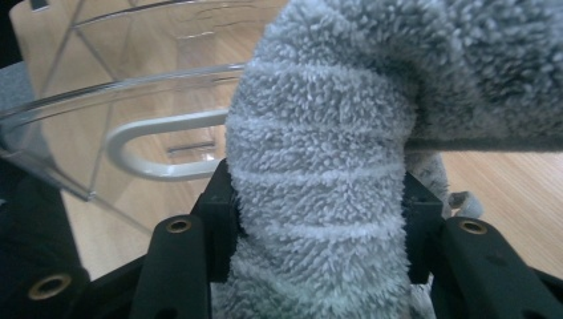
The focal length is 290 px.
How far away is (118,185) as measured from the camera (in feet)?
0.783

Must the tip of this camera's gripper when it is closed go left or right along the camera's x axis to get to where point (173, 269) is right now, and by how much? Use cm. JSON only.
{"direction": "left", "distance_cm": 3.0}

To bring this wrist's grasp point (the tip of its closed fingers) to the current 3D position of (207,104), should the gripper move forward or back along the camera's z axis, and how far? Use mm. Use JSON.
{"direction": "forward", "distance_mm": 166}

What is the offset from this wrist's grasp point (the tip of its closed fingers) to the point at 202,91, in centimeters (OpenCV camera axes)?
(-8.7, -7.5, 17.6)

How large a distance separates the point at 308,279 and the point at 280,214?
16 mm

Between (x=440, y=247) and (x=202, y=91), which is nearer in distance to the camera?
(x=440, y=247)

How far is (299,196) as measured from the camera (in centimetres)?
6.9

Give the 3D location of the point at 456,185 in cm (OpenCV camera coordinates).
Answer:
(13.4, 2.0, 22.0)

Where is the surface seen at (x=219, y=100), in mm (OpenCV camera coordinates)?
(-59, -57, 280)

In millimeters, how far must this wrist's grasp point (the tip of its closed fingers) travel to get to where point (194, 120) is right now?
54

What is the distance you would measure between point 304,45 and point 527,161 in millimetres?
253

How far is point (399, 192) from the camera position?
7.4 centimetres

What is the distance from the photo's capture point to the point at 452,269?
0.063m

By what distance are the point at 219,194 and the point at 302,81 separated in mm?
35

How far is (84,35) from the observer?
1.149 ft

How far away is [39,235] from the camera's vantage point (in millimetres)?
307

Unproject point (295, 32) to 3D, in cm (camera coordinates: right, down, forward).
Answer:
(0.3, -2.8, 6.3)

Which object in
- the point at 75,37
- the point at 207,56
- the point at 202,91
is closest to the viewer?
the point at 202,91

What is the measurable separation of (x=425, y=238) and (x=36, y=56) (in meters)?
0.438

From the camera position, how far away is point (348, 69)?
6.3 cm

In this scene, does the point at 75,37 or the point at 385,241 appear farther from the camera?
the point at 75,37

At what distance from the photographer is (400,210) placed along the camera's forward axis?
0.242 ft

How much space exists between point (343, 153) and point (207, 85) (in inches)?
9.94

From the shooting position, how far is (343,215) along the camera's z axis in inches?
2.68

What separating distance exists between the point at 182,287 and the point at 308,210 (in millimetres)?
32

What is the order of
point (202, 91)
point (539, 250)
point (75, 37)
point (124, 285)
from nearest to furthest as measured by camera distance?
1. point (124, 285)
2. point (539, 250)
3. point (202, 91)
4. point (75, 37)

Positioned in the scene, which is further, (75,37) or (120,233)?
(75,37)
